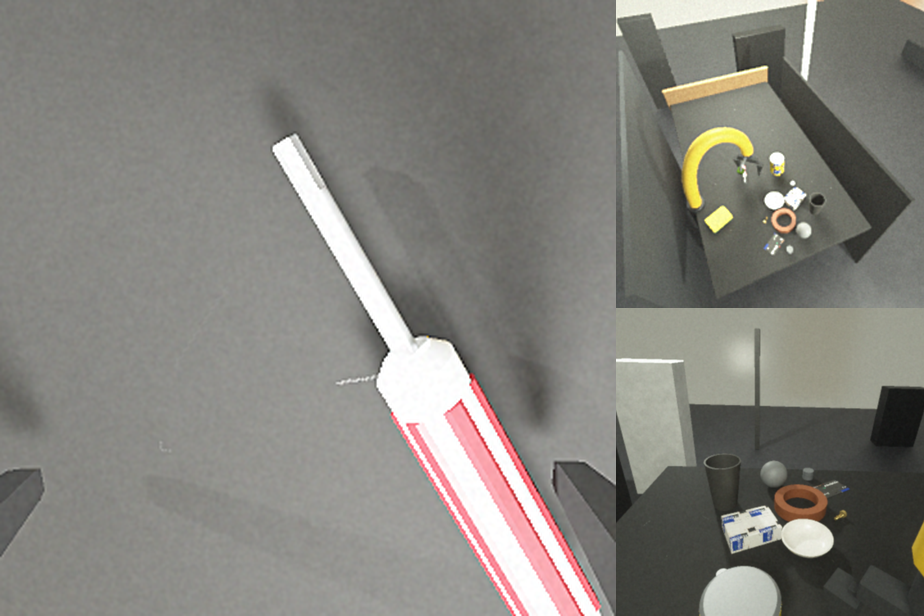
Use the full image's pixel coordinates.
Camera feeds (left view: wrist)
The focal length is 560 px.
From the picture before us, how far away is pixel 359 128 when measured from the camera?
0.329 feet

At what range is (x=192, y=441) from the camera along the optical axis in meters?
0.123

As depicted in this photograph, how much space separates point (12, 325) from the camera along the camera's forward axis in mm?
118

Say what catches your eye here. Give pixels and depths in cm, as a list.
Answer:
- screwdriver [462,448]: 10.1 cm

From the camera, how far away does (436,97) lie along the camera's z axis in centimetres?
9.7
